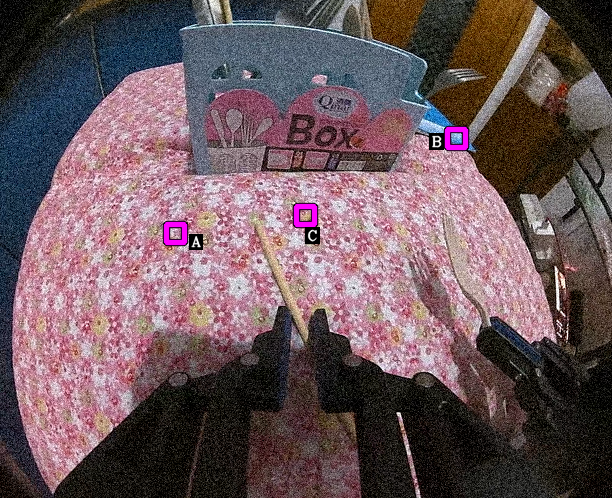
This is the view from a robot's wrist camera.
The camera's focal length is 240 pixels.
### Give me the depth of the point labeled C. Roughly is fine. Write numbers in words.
One hundred fifty-seven millimetres.

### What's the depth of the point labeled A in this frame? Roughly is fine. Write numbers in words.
One hundred thirty-two millimetres.

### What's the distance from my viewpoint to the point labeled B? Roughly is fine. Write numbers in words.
Two hundred eighty-four millimetres.

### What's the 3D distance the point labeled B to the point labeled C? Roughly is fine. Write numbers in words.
Three hundred seventeen millimetres.

